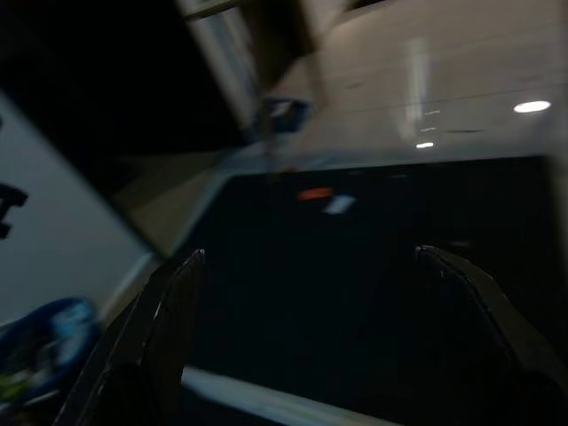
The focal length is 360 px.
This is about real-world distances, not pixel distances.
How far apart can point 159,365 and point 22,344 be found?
1212 mm

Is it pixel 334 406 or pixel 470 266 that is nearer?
pixel 470 266

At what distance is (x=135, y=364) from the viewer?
0.066 meters

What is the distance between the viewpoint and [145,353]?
0.224 feet

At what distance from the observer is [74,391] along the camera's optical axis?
6.3 cm

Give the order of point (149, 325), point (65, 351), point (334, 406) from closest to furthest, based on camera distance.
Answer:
1. point (149, 325)
2. point (334, 406)
3. point (65, 351)

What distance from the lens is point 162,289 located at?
0.082m

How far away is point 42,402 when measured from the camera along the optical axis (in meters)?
0.863

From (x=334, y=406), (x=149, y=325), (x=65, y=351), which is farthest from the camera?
(x=65, y=351)

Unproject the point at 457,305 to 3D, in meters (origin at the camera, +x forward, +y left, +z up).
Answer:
(0.086, -0.041, -0.024)

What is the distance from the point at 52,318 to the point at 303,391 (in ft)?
2.466

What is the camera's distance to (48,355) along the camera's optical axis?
94.8 cm

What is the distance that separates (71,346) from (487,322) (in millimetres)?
1121

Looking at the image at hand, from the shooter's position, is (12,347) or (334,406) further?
(12,347)

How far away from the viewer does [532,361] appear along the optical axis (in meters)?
0.064

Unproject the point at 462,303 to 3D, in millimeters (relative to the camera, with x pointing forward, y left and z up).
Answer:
(84, -41, -23)

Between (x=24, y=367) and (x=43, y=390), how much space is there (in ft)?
0.396

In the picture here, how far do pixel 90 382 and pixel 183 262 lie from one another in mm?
37

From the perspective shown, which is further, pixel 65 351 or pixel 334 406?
pixel 65 351

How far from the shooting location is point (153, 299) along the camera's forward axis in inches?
3.16

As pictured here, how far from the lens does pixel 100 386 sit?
6.2 cm

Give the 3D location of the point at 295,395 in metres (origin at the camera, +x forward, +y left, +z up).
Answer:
(0.844, -0.022, -0.446)
